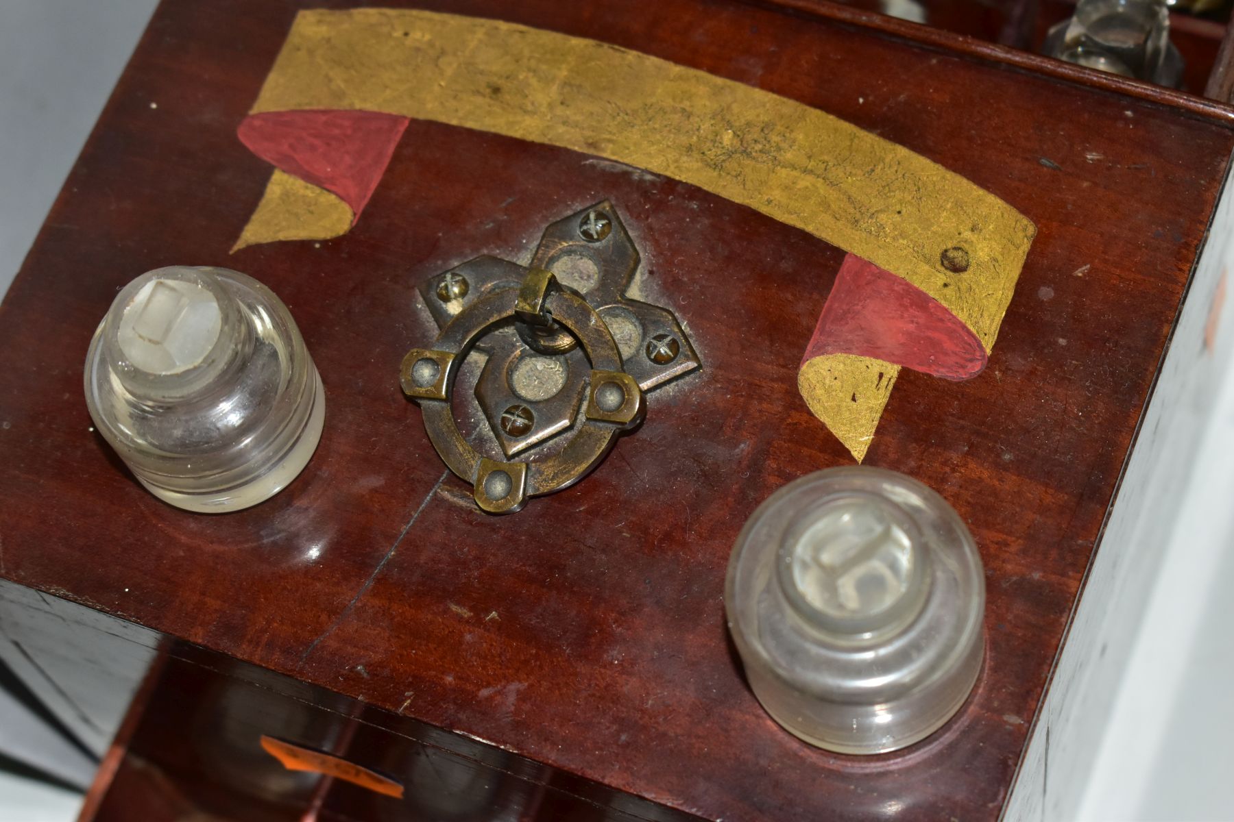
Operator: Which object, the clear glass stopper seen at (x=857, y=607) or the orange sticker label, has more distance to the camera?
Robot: The orange sticker label.
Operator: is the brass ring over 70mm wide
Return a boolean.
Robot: False
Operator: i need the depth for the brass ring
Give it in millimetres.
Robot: About 401mm.
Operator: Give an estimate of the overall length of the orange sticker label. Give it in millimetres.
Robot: About 34mm.
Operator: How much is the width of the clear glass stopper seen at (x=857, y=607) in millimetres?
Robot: About 45mm.
